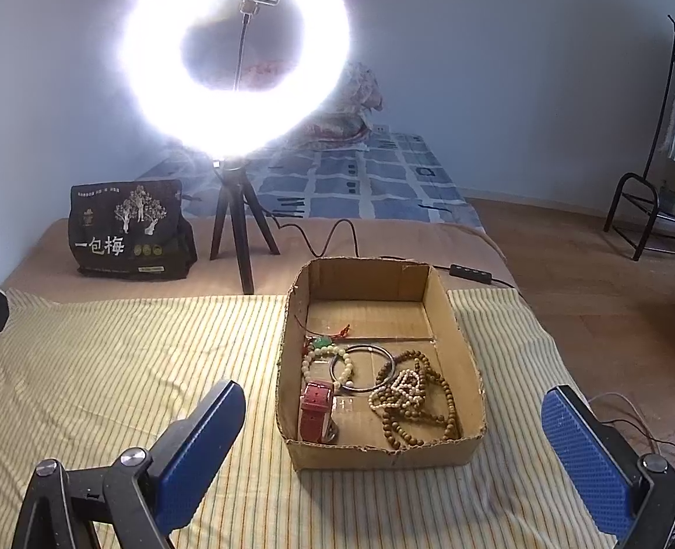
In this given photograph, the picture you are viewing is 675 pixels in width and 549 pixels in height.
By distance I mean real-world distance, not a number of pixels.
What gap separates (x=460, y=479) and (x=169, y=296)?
0.452 m

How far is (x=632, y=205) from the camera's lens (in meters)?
1.603

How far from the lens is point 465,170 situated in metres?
1.740

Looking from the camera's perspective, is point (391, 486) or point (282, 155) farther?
point (282, 155)

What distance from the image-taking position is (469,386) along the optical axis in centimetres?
31.3

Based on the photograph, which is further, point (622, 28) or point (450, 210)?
point (622, 28)

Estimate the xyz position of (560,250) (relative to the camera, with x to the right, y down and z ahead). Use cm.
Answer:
(97.8, -11.0, 136.3)

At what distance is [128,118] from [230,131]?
77.2 cm

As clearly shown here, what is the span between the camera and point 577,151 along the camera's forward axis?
159.1cm

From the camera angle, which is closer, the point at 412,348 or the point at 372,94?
the point at 412,348

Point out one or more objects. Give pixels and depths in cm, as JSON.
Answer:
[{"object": "striped cloth", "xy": [97, 385], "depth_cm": 34.5}]

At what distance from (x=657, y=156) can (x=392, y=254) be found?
6.045ft

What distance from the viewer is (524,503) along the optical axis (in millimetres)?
244

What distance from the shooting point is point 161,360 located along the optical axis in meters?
0.390

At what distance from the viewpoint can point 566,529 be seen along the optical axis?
21.0 cm

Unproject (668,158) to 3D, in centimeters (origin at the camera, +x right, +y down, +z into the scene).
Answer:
(177.2, -66.2, 125.2)

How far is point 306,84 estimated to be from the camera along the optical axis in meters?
0.408

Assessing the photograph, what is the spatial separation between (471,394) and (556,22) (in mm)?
1911
